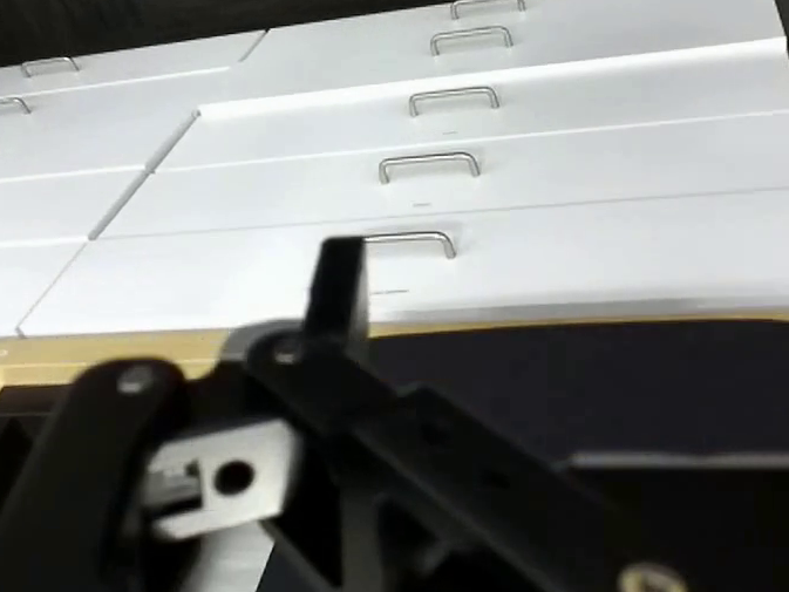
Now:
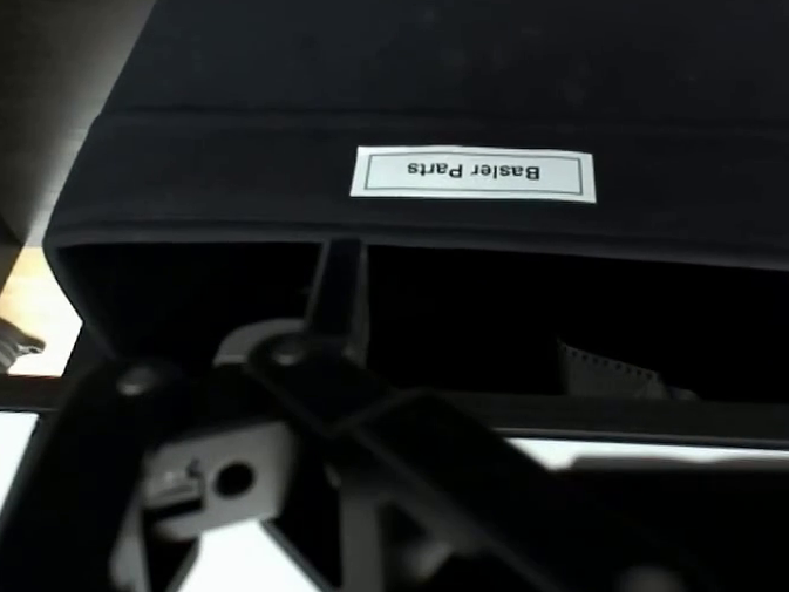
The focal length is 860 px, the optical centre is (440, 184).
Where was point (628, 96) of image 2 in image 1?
out of view
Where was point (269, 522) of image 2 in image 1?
on the gripper
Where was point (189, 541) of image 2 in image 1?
on the gripper
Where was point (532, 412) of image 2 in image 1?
out of view
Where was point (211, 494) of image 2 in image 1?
on the gripper
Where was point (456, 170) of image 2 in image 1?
out of view
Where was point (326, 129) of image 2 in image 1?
out of view
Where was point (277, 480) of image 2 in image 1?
on the gripper
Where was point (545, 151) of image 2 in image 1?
out of view
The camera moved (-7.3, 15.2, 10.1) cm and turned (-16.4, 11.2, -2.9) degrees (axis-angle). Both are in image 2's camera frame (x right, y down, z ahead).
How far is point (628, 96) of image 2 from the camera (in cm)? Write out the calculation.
Same point in image 1: out of view, so can't triangulate
Depth by eye ≈ 34.6 cm
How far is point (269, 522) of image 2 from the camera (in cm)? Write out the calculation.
Same point in image 1: it moves with the camera, so can't triangulate
Depth by eye ≈ 11.6 cm
